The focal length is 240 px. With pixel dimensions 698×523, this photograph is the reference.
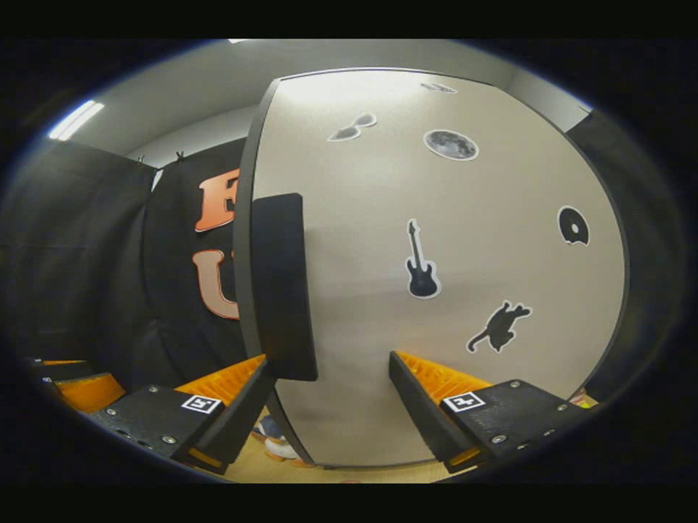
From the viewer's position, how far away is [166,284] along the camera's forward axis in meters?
0.68

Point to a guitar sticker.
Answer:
[421, 260]

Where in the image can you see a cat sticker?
[499, 327]

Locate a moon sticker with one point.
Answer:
(451,144)

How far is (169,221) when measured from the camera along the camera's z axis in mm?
698

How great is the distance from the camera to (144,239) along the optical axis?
25.87 inches

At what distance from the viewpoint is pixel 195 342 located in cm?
71.0

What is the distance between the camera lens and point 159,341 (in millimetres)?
639

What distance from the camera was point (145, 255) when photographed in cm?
65.6

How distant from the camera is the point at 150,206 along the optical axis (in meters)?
0.69

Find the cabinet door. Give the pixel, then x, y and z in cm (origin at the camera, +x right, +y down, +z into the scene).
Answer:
(446,290), at (6.6, 2.2, 14.6)

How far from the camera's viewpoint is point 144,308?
0.63 m
